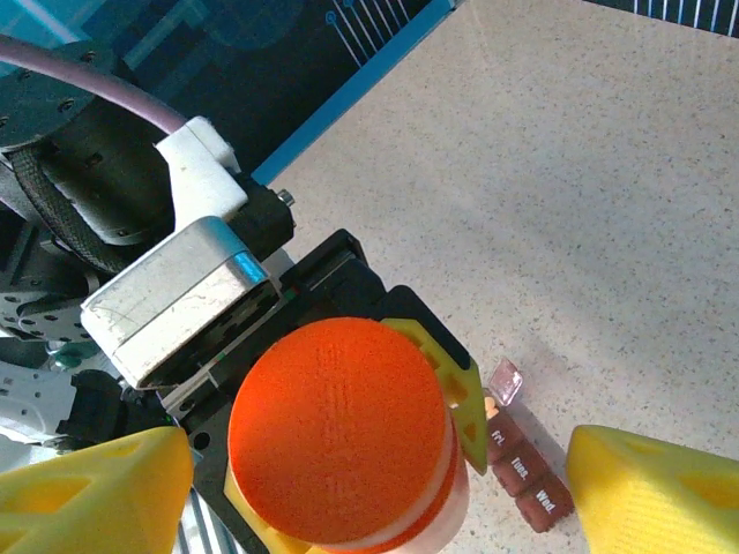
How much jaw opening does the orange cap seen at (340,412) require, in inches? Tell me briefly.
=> Maybe 1.6 inches.
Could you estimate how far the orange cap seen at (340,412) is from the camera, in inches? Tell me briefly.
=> About 3.3 inches from the camera.
